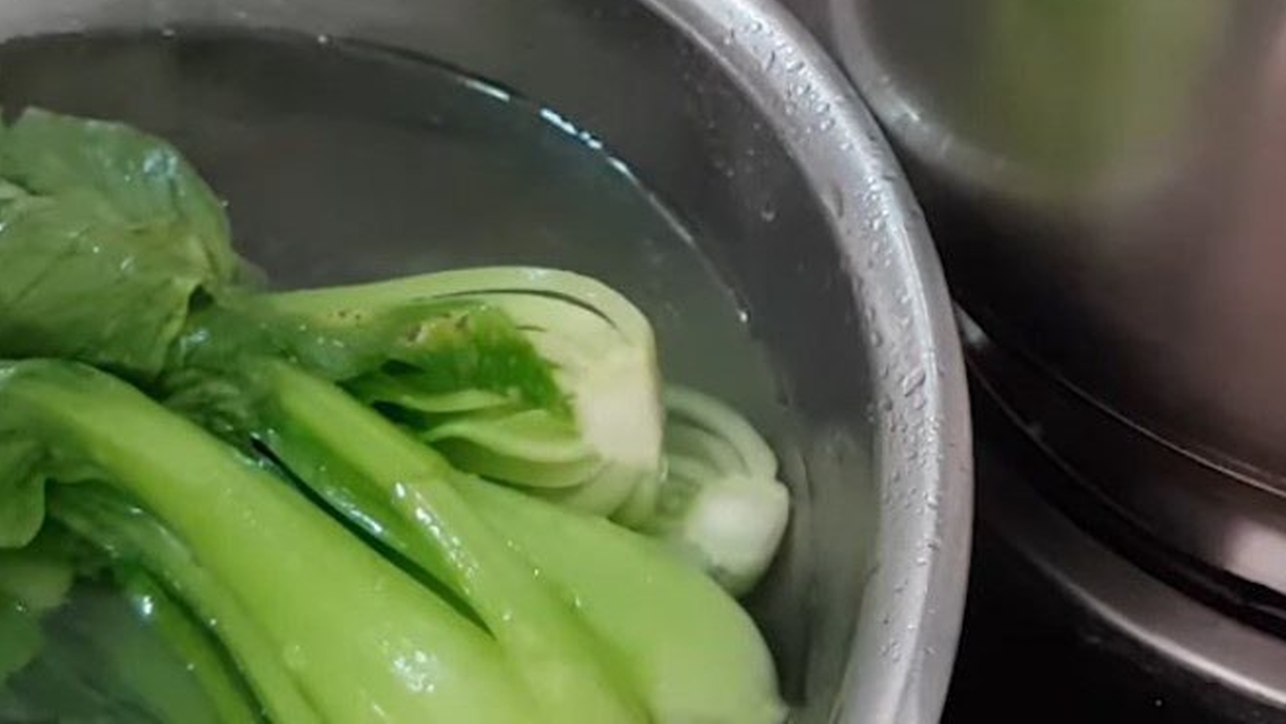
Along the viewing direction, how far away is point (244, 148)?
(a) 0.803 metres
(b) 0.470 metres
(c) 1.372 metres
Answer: (a) 0.803 metres
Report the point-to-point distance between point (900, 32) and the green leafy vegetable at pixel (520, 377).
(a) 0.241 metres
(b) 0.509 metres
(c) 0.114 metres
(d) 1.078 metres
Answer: (c) 0.114 metres
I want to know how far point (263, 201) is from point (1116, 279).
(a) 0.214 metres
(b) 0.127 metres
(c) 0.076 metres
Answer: (a) 0.214 metres
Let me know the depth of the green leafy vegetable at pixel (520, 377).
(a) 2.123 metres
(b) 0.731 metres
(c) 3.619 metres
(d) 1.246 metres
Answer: (b) 0.731 metres
